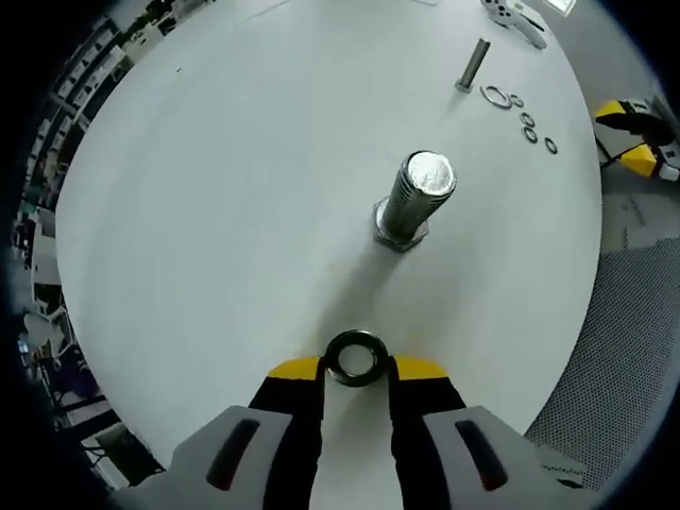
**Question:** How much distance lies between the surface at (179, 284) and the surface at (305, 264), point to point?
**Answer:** 10.5cm

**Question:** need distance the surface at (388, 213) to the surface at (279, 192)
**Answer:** 7.5cm

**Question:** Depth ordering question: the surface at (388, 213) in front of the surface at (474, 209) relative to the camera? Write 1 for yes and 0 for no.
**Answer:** 1

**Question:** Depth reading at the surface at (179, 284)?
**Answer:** 13.3cm

